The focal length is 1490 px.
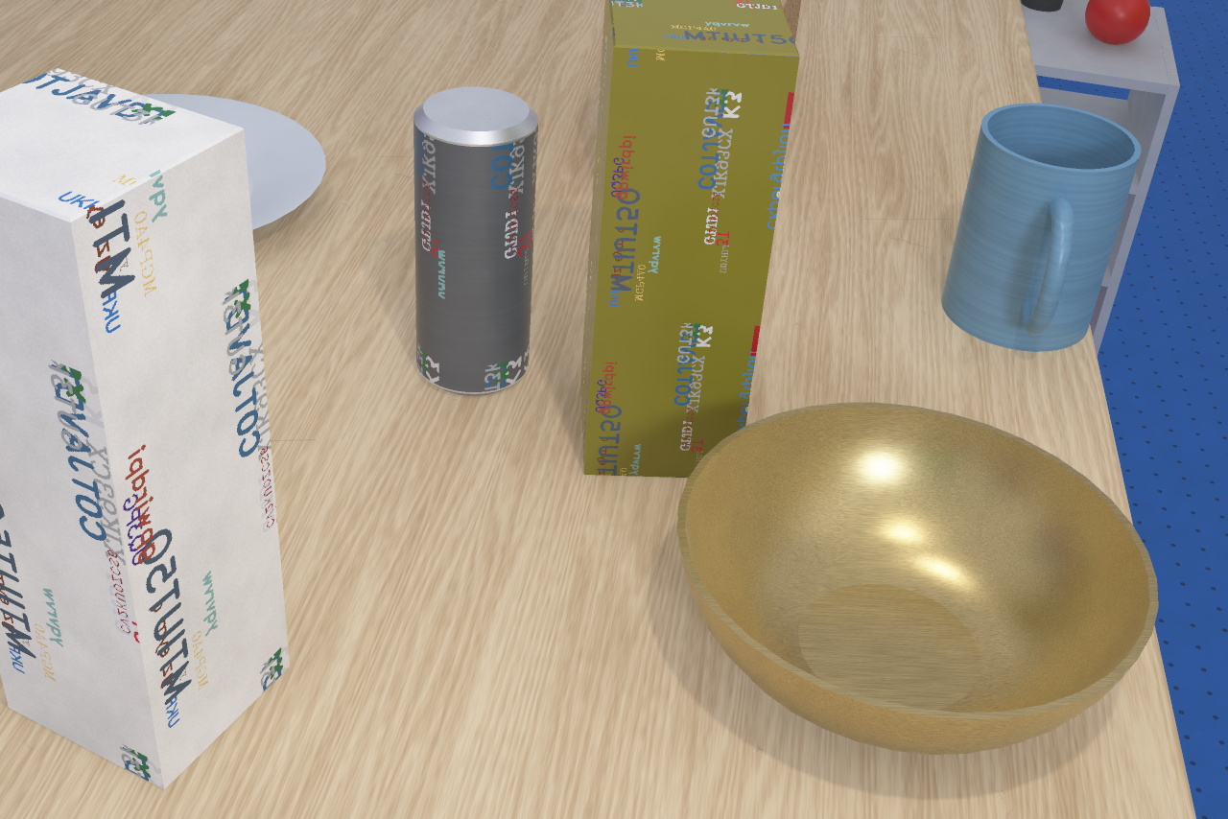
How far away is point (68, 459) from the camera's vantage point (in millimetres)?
425

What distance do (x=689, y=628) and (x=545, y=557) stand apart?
68mm

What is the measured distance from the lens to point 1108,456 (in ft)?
2.254

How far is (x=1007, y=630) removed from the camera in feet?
1.894

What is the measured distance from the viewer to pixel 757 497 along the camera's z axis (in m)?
0.596

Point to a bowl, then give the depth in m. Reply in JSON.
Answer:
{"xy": [913, 575], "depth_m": 0.602}

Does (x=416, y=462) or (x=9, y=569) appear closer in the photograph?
(x=9, y=569)

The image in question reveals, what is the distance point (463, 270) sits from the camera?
0.648 metres

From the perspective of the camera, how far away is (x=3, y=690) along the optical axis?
0.528m

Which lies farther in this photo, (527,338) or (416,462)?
(527,338)

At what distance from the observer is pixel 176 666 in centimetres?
47.8

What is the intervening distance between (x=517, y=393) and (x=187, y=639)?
0.819ft

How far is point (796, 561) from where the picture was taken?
0.598 meters

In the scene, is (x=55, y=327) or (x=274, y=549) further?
(x=274, y=549)

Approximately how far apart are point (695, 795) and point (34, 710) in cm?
22.9

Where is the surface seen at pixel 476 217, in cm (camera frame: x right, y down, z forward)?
(-5.9, -8.2, 63.3)

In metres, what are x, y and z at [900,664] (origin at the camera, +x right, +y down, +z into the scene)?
(0.108, 0.096, 0.562)

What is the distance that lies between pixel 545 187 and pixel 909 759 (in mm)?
447
